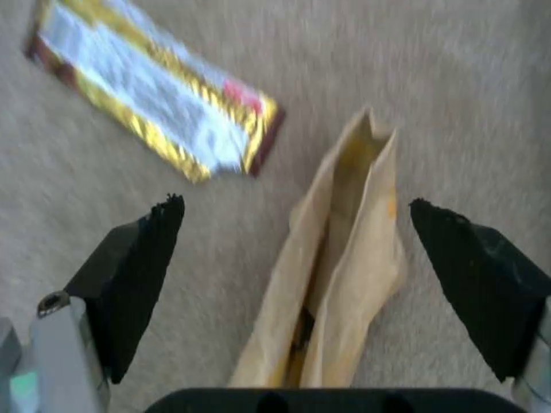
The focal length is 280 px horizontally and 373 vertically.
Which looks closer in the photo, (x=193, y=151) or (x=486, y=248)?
(x=486, y=248)

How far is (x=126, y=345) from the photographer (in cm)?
7.9

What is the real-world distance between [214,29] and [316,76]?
9.1cm

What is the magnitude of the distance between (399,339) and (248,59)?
0.202 m

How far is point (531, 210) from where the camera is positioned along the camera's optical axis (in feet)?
0.705

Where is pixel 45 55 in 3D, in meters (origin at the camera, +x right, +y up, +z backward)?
(-0.189, 0.093, -0.227)

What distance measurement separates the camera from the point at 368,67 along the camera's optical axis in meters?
0.231

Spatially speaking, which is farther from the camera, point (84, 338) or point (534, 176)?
point (534, 176)

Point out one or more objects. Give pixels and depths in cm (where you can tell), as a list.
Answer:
- crumpled tan paper (338, 269)
- yellow bar wrapper (155, 109): 22.1 cm

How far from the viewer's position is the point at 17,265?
0.209m

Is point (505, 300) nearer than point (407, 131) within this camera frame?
Yes

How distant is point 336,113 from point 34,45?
25.2 cm

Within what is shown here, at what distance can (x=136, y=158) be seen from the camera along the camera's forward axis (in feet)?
0.722

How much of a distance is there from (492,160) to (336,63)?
0.138 meters

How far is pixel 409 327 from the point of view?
20.4 centimetres

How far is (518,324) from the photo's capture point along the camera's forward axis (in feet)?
0.239

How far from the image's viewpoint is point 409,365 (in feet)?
0.658

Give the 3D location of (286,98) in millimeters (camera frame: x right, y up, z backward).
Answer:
(8, 66, -227)
